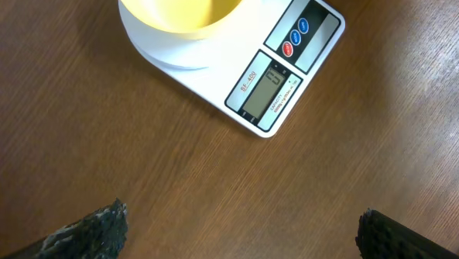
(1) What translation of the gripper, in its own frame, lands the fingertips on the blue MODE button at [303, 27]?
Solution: right by 59 millimeters; up by 55 millimeters; forward by 209 millimeters
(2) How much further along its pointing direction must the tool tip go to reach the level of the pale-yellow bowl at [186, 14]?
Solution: 195 millimeters
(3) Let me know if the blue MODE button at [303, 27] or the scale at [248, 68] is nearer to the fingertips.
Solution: the scale
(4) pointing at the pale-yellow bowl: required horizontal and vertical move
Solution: left by 57 millimeters; up by 68 millimeters
